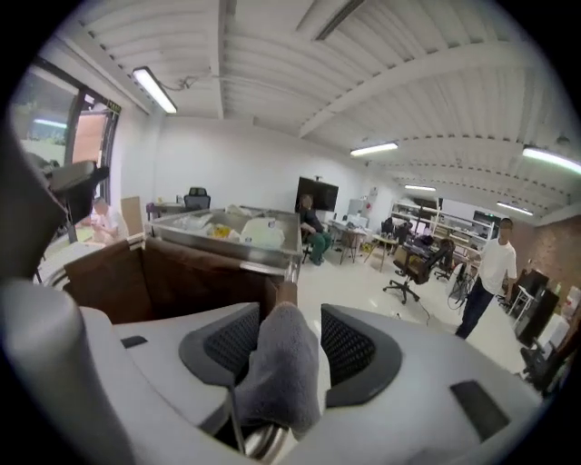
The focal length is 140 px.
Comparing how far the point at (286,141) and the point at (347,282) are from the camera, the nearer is the point at (347,282).
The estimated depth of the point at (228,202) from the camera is 297 cm.
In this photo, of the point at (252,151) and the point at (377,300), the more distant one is the point at (252,151).
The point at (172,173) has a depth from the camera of 226 cm.
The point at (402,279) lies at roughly 258 cm from the camera.
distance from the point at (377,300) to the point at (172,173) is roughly 465 cm
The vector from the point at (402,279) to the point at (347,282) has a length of 157 cm.
